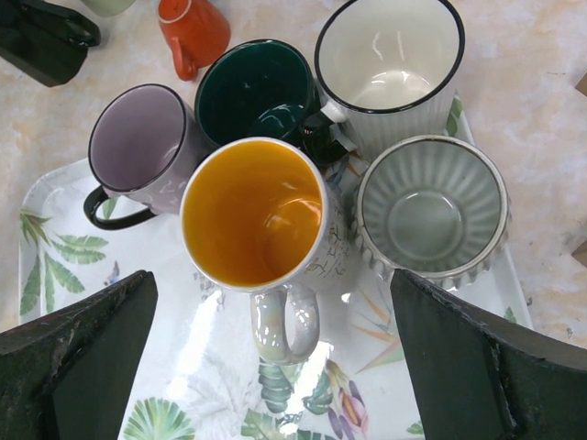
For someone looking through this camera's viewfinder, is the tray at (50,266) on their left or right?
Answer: left
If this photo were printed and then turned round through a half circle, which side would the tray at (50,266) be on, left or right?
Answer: right
